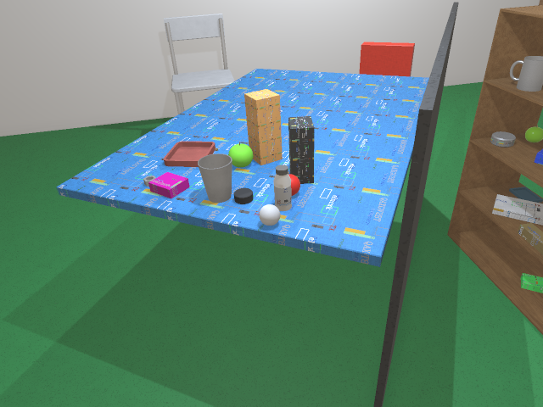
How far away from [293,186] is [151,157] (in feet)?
1.775

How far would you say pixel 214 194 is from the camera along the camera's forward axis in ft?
3.331

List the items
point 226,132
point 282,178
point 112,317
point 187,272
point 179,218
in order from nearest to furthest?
point 282,178 < point 179,218 < point 226,132 < point 112,317 < point 187,272

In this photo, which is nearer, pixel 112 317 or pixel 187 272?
pixel 112 317

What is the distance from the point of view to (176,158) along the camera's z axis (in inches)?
49.76

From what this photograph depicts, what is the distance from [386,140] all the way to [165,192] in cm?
73.3

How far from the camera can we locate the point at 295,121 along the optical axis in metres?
1.044

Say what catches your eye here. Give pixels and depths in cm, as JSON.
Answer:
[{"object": "bottle", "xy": [282, 188], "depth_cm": 94.7}, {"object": "box", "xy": [301, 148], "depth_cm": 103.5}, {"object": "cylinder", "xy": [243, 196], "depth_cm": 101.1}]

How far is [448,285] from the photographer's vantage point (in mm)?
1640

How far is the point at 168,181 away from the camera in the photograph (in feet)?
3.550

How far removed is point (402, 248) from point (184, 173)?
2.238 feet

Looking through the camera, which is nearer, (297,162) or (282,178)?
(282,178)

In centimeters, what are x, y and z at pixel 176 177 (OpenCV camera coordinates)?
(-26.4, -7.2, 110.0)

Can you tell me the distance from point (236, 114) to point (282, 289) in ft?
2.472

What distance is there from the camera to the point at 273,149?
3.921ft

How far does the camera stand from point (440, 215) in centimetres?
205.8

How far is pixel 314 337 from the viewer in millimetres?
1453

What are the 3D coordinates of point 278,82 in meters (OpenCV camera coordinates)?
(0.036, -0.597, 1.950)
